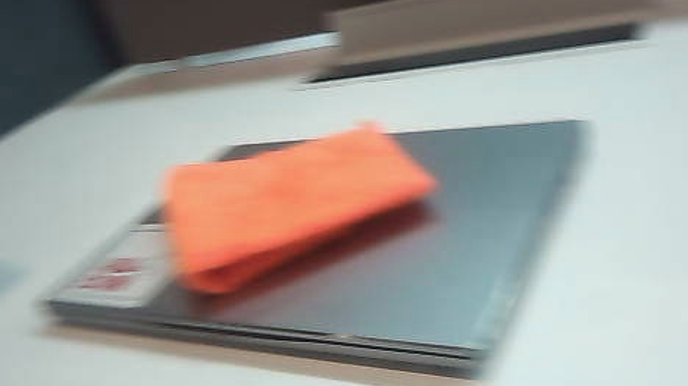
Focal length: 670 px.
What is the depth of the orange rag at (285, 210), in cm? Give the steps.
Physical size ≈ 16.7 cm
Edges: (170, 236), (432, 178)
Apparent size = √((432 − 170)² + (236 − 178)²) = 268 px
Depth = focal length × physical size ÷ apparent size = 670 × 16.7 ÷ 268 = 41.8 cm
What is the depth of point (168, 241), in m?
0.482
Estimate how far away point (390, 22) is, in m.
0.799
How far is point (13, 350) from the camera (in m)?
0.456
